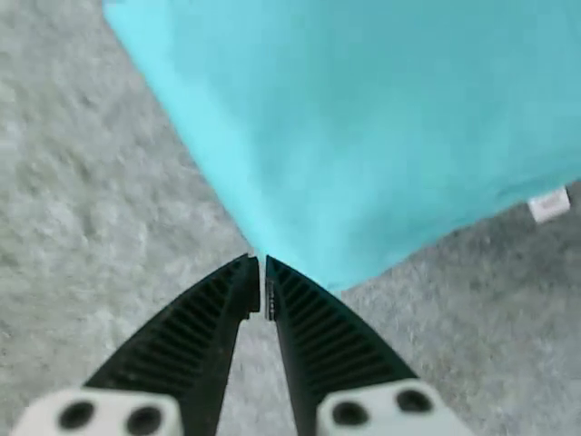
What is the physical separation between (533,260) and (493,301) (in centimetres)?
2.6

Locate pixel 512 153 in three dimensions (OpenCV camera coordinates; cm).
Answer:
(8.4, -2.2, 15.3)

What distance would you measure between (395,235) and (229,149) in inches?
2.94

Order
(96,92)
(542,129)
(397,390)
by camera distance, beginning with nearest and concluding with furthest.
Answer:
(397,390)
(542,129)
(96,92)

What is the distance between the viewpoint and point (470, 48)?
0.146 m

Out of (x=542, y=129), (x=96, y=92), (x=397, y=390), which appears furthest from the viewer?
(x=96, y=92)

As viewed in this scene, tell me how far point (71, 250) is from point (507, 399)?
0.236m

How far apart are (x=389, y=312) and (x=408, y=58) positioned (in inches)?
4.70

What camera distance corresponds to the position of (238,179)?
0.550 feet

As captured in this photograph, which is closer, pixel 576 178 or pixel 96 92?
pixel 576 178

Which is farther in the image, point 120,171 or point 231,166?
point 120,171

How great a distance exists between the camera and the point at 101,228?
0.202 meters

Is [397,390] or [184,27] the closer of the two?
[397,390]

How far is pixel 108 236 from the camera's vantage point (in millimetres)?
203

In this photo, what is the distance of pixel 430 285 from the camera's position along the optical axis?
198mm

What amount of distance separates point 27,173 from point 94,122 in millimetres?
44

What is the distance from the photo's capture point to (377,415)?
74mm

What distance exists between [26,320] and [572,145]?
10.55 inches

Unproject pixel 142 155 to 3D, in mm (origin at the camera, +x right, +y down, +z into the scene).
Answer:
(-66, -26, 189)

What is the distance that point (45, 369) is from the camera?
0.767 ft

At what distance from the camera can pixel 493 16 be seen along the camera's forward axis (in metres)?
0.143

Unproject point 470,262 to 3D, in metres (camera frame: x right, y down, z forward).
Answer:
(0.086, 0.023, 0.193)

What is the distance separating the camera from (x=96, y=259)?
8.18 inches
